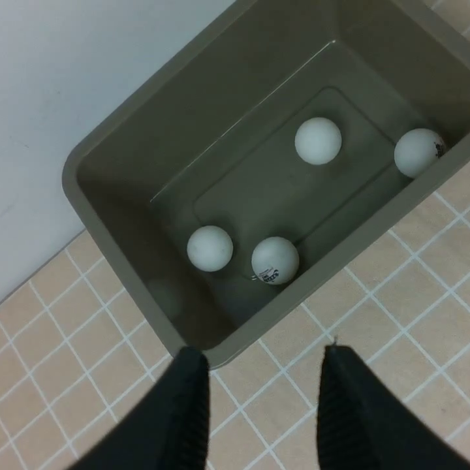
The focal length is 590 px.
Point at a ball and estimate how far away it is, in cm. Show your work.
Location: (318, 132)
Edge pixels: (318, 117), (318, 164)
Size in pixels = 164 - 117 = 47 px
True size ≈ 4.0 cm
Depth = focal length × true size / size in pixels = 590 × 4.0 / 47 = 50.2 cm
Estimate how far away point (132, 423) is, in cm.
8.5
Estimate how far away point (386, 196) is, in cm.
50.2
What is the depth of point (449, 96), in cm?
46.4
